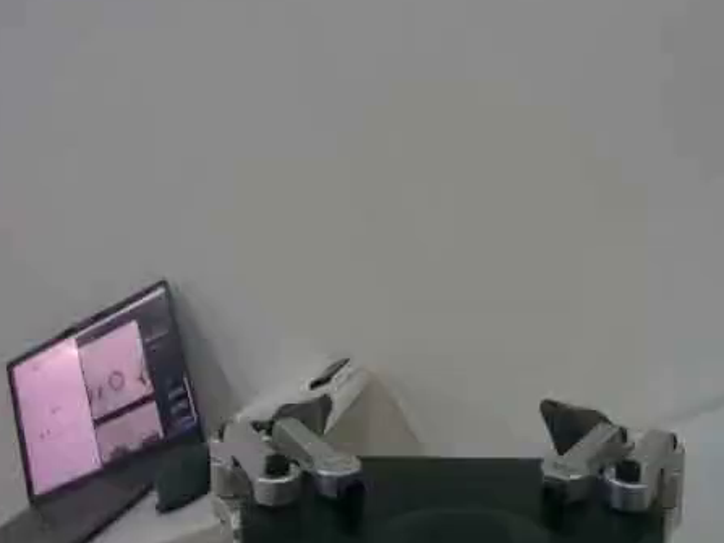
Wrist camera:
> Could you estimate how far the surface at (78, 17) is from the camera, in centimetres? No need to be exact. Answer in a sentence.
The surface at (78, 17) has a depth from the camera of 82 centimetres.
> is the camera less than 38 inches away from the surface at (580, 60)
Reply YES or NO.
YES
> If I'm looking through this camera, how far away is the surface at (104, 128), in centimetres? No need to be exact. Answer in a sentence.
The distance from the camera to the surface at (104, 128) is 84 centimetres.
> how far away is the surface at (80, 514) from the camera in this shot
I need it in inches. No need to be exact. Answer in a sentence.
Relative to the camera, the surface at (80, 514) sits at a depth of 26 inches.
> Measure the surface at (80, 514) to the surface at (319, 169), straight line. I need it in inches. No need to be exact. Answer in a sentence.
The actual distance between the surface at (80, 514) and the surface at (319, 169) is close to 20 inches.
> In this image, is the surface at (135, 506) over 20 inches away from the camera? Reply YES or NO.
YES
